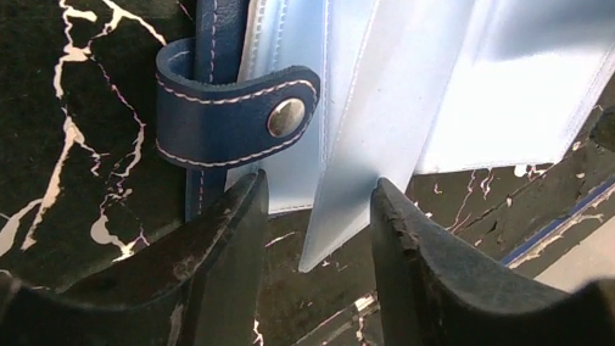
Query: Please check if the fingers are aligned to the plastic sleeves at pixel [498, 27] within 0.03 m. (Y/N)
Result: N.
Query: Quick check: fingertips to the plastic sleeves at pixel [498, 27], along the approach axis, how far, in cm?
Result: 3.5 cm.
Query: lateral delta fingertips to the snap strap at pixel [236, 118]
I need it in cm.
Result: Left by 1.5 cm.
